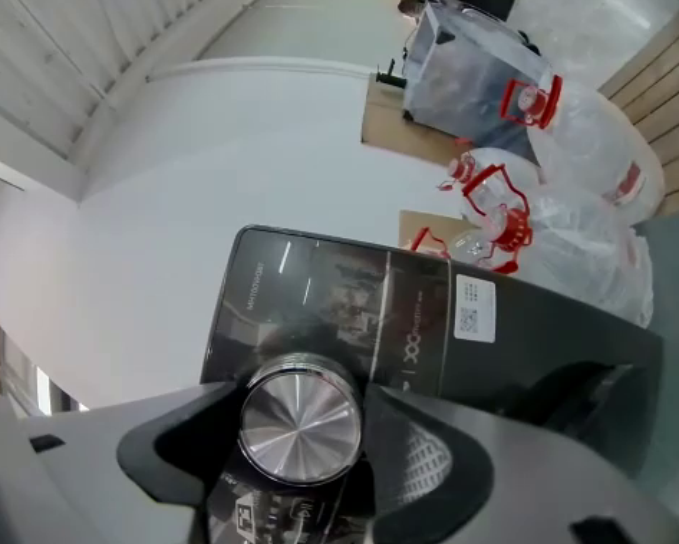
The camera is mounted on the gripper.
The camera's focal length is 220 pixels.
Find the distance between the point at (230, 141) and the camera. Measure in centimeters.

Roughly 99.0 cm.

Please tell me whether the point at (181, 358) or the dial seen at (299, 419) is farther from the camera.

That would be the point at (181, 358).

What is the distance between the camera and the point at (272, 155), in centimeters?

About 100.0 cm from the camera.

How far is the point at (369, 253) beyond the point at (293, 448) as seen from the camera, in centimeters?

Something like 4.6 cm.

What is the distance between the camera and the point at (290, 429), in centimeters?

The camera is 9.3 cm from the point at (290, 429).

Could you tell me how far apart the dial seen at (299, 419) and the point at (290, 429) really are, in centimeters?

Around 0.8 cm.

